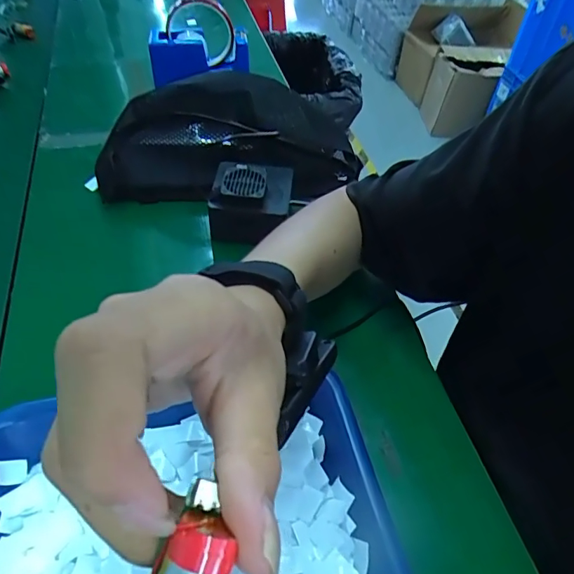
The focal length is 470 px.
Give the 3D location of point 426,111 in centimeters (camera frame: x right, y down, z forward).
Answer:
(62.4, -78.1, 207.6)

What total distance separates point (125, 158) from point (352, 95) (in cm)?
80.1

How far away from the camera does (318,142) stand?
571 millimetres

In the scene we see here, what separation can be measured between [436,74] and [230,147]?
1.928 m

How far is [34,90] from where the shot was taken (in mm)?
651

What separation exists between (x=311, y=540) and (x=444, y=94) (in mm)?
2100

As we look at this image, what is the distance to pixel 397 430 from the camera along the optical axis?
0.350m

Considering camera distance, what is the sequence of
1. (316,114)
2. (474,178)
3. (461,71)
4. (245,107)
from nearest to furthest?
(474,178), (245,107), (316,114), (461,71)

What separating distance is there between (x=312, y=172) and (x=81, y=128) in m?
0.374

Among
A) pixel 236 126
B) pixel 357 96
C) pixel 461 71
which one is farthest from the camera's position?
pixel 461 71

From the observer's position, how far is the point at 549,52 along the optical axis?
1.640 m

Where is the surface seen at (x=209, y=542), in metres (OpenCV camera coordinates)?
(-0.017, 0.056, 0.102)

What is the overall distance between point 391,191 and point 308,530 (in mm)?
236

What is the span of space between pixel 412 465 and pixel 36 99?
65.6 centimetres

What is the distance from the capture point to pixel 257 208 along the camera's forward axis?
0.440m

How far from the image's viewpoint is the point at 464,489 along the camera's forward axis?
0.337m

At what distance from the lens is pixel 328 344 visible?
272 millimetres

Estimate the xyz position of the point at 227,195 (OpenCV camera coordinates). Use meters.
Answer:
(-0.055, -0.085, 0.431)

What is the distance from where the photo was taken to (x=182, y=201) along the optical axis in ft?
1.686

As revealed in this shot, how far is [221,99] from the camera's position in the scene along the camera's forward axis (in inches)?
19.65

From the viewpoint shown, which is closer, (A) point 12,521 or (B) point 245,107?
(A) point 12,521

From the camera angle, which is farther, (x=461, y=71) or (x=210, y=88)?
(x=461, y=71)

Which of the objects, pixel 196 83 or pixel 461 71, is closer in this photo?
pixel 196 83
